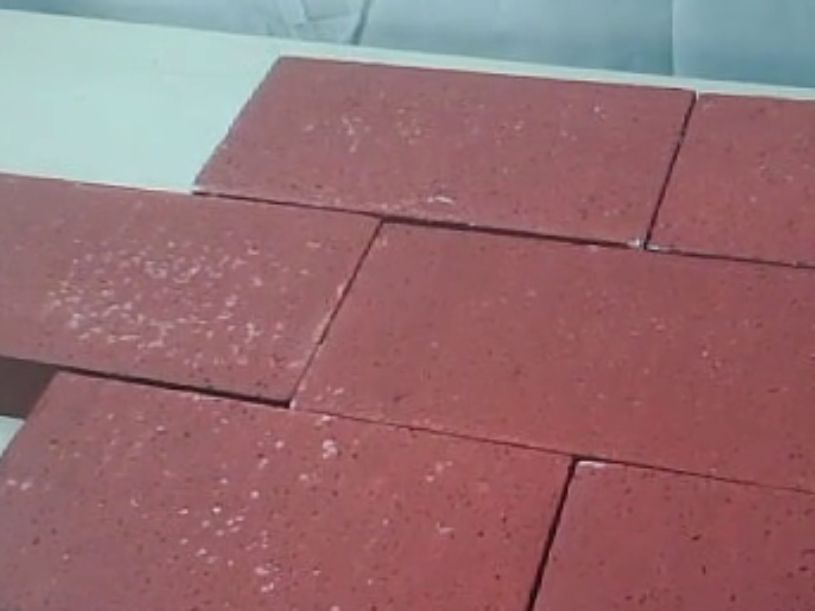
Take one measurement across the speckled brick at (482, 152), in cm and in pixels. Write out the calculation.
Real size ≈ 23.0 cm
Opposite edges: (231, 132), (666, 167)
Size in the image = √((666 − 231)² + (167 − 132)²) = 436 px
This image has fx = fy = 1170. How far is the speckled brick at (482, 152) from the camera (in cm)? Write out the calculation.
Distance = focal length × real size ÷ size in the image = 1170 × 23.0 ÷ 436 = 61.7 cm
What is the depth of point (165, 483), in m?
0.476
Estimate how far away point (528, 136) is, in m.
0.584
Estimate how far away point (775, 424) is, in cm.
45.7
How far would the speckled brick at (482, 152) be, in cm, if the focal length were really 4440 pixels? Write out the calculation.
Distance = focal length × real size ÷ size in the image = 4440 × 23.0 ÷ 436 = 234.2 cm
